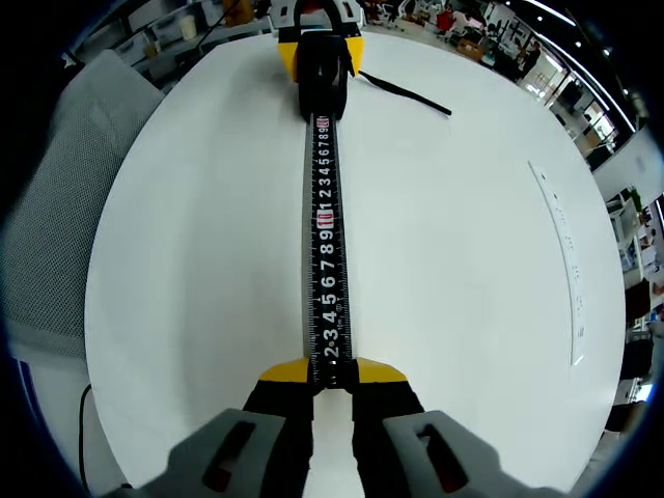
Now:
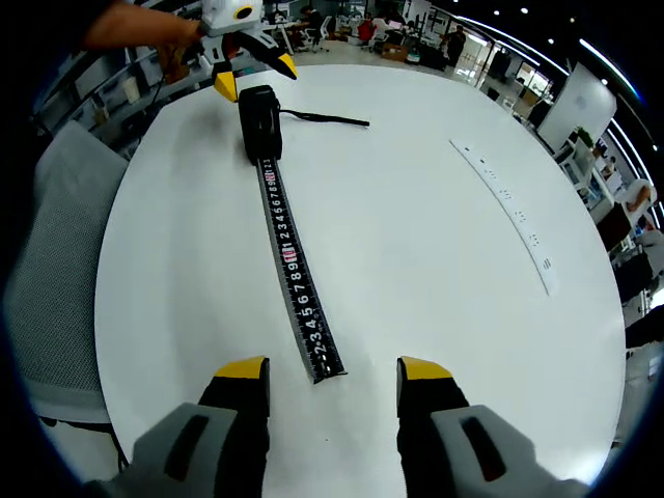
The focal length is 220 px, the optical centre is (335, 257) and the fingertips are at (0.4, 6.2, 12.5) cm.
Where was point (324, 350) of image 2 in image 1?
[336, 354]
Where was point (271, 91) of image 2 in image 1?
[342, 38]
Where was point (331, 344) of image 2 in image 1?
[347, 350]
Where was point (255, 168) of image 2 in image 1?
[306, 125]
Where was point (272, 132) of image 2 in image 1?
[335, 84]
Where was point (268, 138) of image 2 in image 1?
[329, 92]
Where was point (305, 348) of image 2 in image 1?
[313, 345]
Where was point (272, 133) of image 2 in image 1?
[335, 85]
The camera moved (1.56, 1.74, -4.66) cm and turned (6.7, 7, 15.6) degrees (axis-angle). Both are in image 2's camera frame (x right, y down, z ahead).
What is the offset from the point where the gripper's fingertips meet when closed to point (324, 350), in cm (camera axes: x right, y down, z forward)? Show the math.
In image 1: (336, 354)
Lens distortion: too large to triangulate
Estimated depth ≈ 14.6 cm
Right of the camera ≈ -0.8 cm
Down from the camera ≈ 6.6 cm
From the fingertips = (right, down, depth) − fingertips = (-0.8, 6.6, 14.6) − (0.4, 6.2, 12.5) = (-1.2, 0.4, 2.1) cm
Would the fingertips close on that exact spot? no
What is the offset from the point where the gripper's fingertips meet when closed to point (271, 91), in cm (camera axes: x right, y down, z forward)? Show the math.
In image 1: (342, 38)
Lens distortion: too large to triangulate
Estimated depth ≈ 18.5 cm
Right of the camera ≈ -7.2 cm
Down from the camera ≈ -18.4 cm
From the fingertips = (right, down, depth) − fingertips = (-7.2, -18.4, 18.5) − (0.4, 6.2, 12.5) = (-7.6, -24.6, 6.0) cm
Would the fingertips close on that exact spot? no
